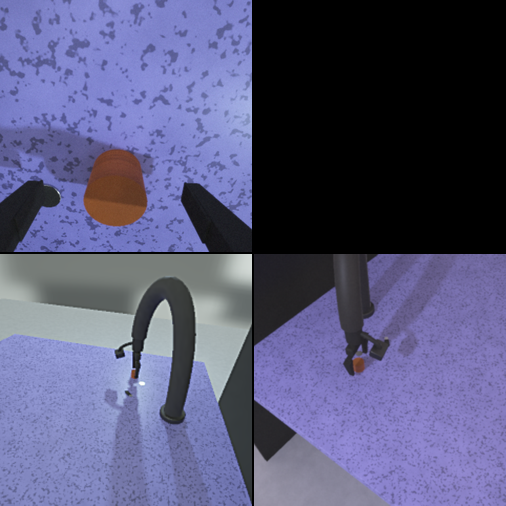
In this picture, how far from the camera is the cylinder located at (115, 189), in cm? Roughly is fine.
9
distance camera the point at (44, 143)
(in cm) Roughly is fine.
11
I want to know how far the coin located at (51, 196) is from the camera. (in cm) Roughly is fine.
12
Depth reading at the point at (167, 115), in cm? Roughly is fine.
10
